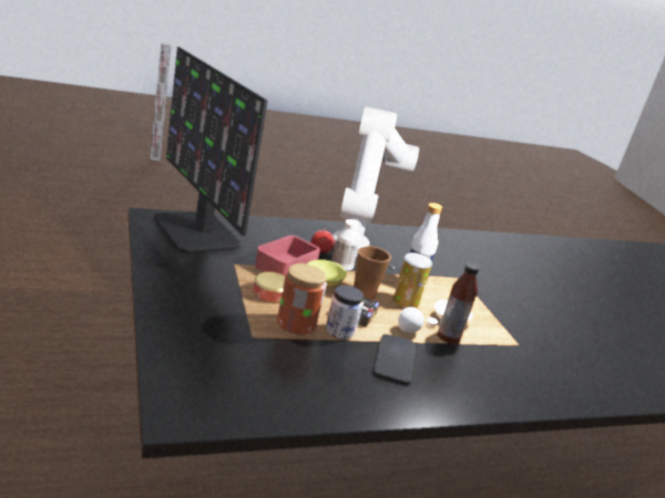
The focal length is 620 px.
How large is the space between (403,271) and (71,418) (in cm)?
109.9

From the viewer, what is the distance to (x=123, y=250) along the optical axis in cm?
280.4

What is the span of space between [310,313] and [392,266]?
1.573ft

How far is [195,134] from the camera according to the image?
1577mm

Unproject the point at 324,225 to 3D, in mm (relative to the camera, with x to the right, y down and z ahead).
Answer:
(-25, -71, 1854)

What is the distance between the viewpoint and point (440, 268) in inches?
68.66

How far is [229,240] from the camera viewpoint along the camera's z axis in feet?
5.262

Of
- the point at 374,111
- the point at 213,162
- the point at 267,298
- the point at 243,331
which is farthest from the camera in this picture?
the point at 374,111

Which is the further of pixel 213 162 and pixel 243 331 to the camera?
pixel 213 162

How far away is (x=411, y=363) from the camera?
49.84 inches

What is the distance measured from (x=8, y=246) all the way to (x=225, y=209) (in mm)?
1623

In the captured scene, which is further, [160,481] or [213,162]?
[160,481]

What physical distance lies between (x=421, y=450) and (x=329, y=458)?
0.319 meters

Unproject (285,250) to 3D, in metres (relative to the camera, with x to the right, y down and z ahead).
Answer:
(-0.122, 0.004, 1.610)

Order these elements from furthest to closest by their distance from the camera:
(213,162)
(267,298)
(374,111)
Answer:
(374,111) > (213,162) > (267,298)

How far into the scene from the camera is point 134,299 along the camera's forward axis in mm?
1286

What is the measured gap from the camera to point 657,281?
1999 millimetres

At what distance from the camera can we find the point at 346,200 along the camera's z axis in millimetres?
1640

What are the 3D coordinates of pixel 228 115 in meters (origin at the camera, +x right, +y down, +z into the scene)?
(-0.236, -0.304, 1.414)

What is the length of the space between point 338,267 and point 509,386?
500 mm

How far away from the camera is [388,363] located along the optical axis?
1249 millimetres

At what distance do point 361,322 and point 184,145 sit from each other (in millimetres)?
687
